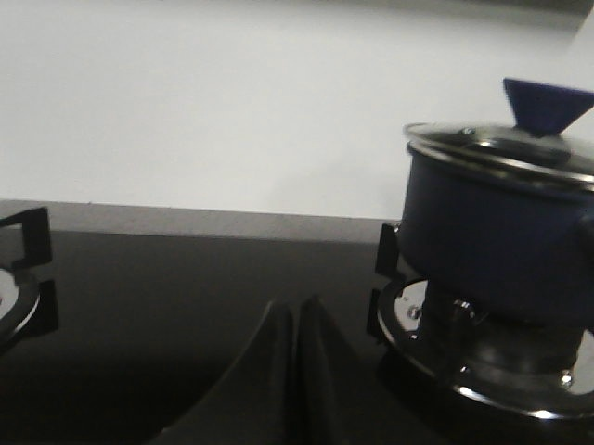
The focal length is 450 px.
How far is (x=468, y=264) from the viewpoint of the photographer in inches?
10.76

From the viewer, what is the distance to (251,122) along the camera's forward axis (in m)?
0.545

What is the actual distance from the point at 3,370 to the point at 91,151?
31.0 cm

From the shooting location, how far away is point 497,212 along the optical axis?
25.5 centimetres

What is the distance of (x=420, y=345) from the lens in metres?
0.326

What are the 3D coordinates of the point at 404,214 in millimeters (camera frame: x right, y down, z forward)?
(77, 9, 328)

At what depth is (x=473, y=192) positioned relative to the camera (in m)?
0.261

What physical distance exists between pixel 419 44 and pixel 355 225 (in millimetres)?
229

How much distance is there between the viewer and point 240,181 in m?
0.569

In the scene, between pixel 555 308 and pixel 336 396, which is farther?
pixel 555 308

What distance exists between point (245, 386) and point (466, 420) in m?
0.254

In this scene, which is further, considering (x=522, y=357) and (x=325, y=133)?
(x=325, y=133)

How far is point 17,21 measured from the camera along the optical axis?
48.0 cm

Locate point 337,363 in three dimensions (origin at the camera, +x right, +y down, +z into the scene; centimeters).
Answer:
(0.7, 2.7, 7.6)

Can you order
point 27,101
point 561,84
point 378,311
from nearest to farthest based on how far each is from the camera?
point 378,311, point 27,101, point 561,84

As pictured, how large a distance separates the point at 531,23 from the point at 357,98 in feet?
0.733

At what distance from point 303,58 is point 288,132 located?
8.7 centimetres

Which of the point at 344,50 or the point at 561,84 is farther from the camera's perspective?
the point at 561,84

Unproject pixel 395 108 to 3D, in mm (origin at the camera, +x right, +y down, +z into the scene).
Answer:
(121, -115, 561)

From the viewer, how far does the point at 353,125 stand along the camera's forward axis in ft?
1.844

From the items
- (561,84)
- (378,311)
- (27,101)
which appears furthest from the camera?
(561,84)

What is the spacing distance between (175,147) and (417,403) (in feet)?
1.281

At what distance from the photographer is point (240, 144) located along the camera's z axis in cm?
55.2
